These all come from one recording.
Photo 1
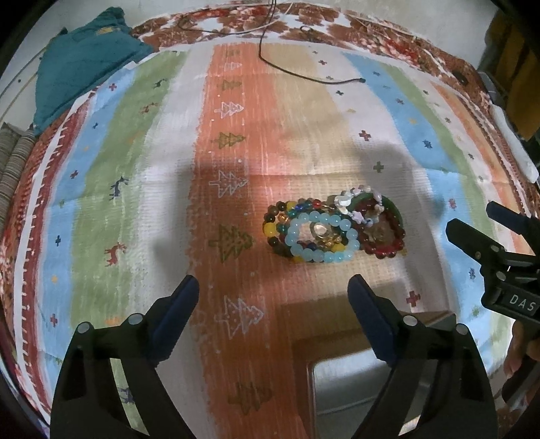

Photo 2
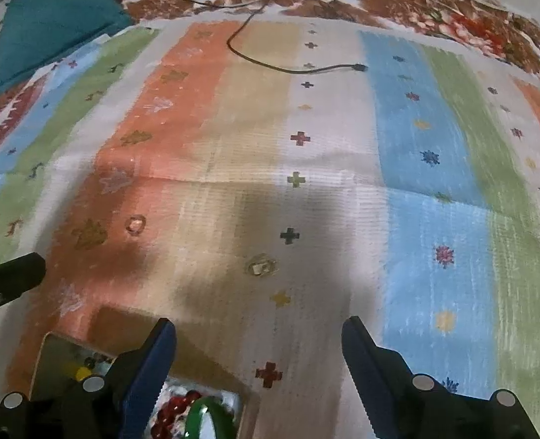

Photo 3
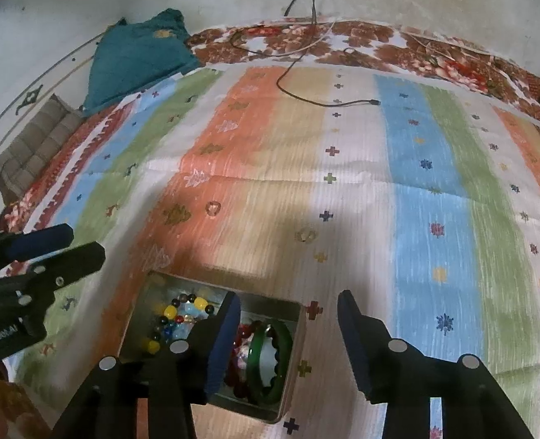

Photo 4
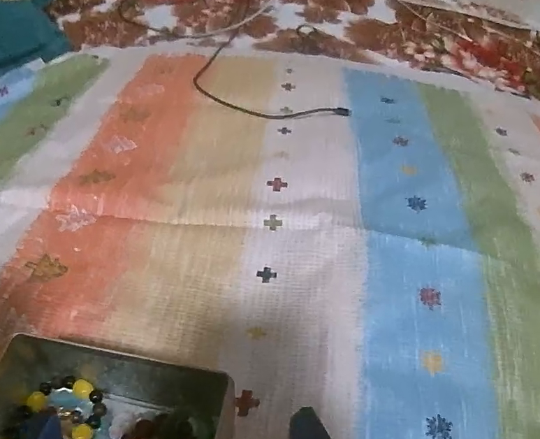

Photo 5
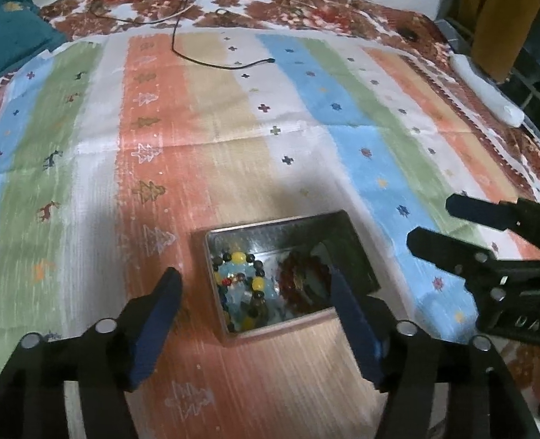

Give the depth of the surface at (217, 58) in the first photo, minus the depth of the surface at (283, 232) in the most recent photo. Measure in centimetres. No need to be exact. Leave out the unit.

5

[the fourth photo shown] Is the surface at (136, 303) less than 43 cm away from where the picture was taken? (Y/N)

Y

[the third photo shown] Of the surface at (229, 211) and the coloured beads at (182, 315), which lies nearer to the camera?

coloured beads at (182, 315)

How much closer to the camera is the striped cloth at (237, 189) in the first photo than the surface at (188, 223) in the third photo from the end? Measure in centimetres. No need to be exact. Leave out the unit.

9

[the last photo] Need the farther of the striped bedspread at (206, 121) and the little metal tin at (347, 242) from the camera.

striped bedspread

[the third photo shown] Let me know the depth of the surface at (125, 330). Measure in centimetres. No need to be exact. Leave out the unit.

17

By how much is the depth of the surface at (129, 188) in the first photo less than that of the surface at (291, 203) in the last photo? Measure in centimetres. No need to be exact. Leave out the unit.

14

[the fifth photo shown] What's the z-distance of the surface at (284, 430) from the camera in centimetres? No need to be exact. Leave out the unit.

20

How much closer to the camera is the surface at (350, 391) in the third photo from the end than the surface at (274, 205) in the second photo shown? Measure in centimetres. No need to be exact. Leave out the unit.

9

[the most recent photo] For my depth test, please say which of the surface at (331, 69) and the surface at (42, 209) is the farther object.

surface at (331, 69)

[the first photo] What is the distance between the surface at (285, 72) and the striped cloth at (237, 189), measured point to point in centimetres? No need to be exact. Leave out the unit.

26

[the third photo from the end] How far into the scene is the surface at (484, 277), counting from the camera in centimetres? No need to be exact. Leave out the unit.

21

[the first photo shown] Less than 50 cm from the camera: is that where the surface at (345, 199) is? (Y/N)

Y

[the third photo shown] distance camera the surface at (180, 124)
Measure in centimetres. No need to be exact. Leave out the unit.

46

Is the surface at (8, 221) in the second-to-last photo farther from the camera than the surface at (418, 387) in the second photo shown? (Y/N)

Y

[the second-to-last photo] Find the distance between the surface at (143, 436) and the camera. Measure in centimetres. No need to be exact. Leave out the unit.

23

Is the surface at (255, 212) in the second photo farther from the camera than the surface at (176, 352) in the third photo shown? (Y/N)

Y

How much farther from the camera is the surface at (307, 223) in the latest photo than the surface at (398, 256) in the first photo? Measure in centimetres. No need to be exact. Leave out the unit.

6

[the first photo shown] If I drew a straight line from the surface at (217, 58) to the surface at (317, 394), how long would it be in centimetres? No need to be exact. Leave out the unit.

52

